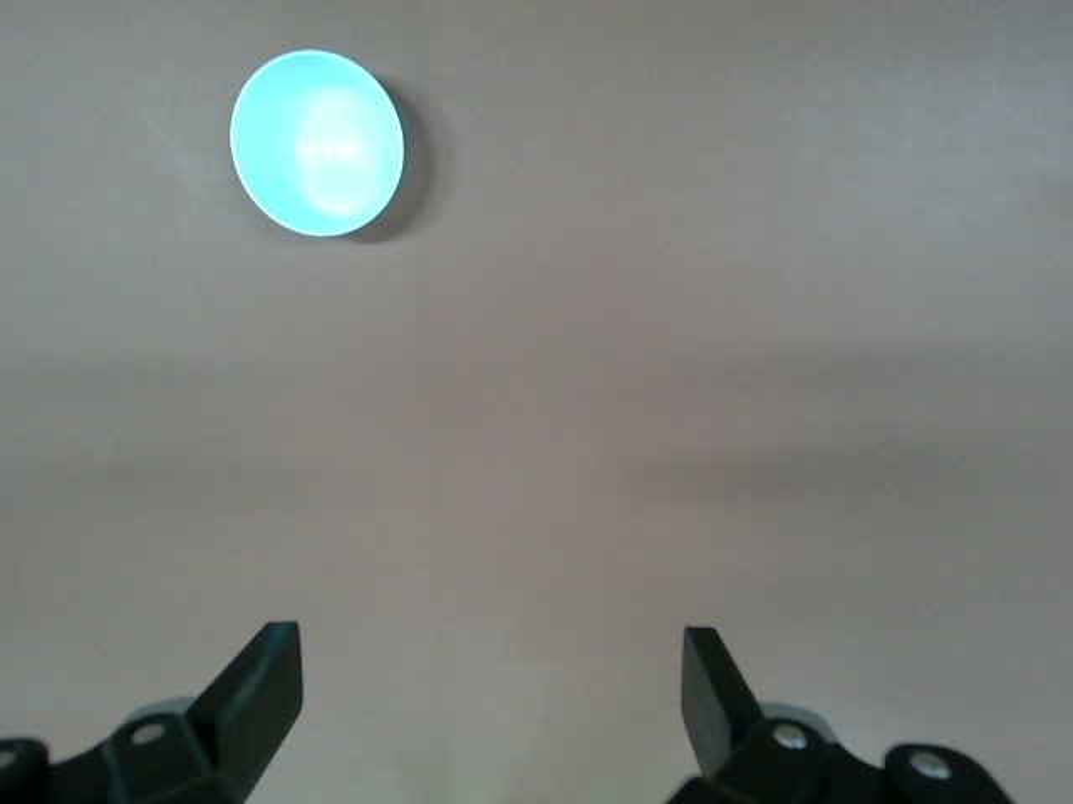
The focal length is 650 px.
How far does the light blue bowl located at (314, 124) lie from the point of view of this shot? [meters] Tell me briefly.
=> The light blue bowl located at (314, 124) has a depth from the camera of 0.474 m.
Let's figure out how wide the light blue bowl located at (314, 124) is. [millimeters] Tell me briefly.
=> To fit around the light blue bowl located at (314, 124), the fingers should spread 119 mm.
